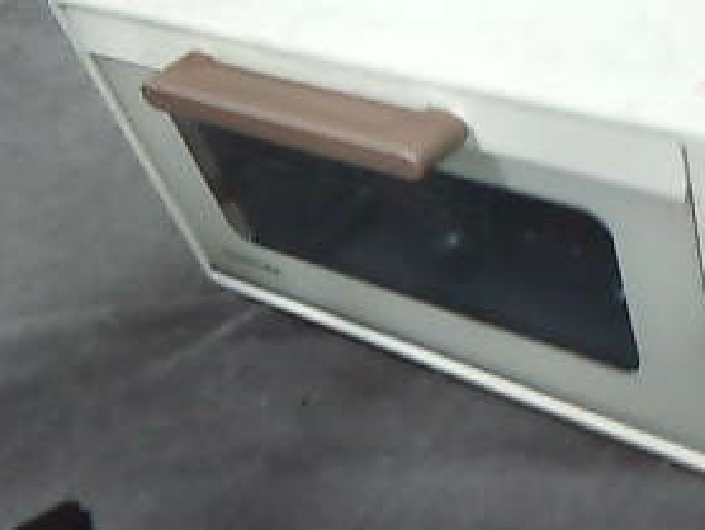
How far back from the lens is the spot at <394, 401>? Answer in cm. No need to be exact. Answer: 55 cm, roughly.
How far back from the lens is the spot at <483, 417>? Answer in cm. No need to be exact. Answer: 52 cm, roughly.
How far back from the lens is the spot at <351, 95>? Answer in cm. No need to be exact. Answer: 40 cm, roughly.
How far back from the lens is the spot at <199, 351>? Answer in cm. No need to be exact. Answer: 61 cm, roughly.
How far back from the lens is the spot at <308, 272>? Answer in cm. No need to be exact. Answer: 56 cm, roughly.
How far back from the lens is the spot at <77, 237>? Answer in cm. No need to be exact. Answer: 72 cm, roughly.
